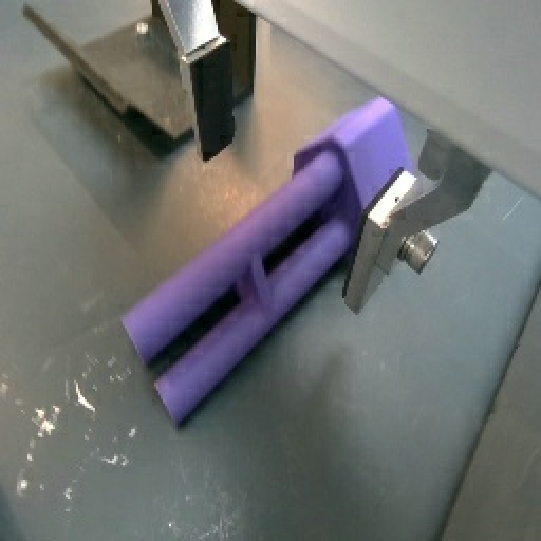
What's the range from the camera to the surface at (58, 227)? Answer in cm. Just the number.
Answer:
18
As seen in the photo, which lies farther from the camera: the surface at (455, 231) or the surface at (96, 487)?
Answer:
surface at (455, 231)
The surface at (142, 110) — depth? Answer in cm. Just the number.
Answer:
19
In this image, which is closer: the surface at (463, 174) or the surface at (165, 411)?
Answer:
surface at (463, 174)
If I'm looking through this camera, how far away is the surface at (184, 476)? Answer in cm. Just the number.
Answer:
13
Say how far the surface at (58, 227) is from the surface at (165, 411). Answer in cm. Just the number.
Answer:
11
